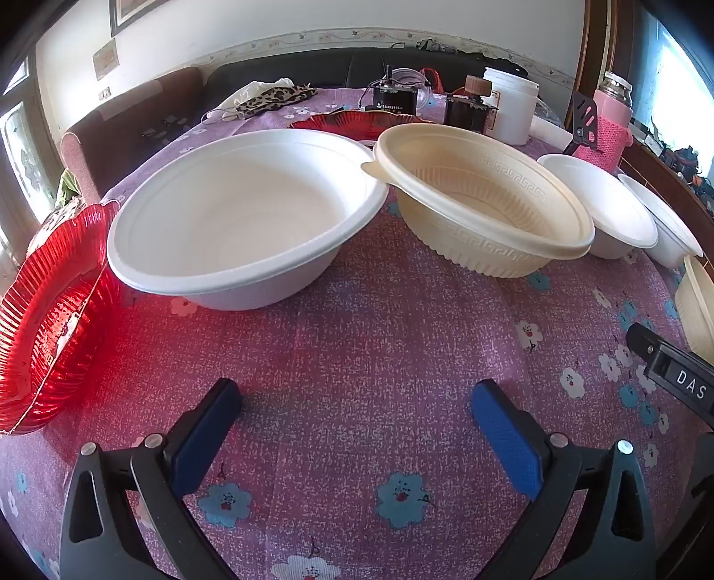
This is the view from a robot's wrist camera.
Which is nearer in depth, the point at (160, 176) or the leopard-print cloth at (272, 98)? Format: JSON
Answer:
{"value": "point at (160, 176)"}
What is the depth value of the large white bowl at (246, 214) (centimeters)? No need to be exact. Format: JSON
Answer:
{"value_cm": 17}
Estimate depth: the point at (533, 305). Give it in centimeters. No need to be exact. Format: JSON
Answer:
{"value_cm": 16}
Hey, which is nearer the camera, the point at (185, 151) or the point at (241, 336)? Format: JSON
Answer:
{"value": "point at (241, 336)"}
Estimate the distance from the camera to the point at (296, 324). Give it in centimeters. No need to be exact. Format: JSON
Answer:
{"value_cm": 15}
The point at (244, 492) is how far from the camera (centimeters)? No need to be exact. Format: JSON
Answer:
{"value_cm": 10}
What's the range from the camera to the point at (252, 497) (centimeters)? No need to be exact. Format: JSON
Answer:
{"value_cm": 9}
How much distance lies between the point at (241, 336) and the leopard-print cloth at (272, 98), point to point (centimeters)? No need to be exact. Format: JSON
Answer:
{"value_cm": 47}
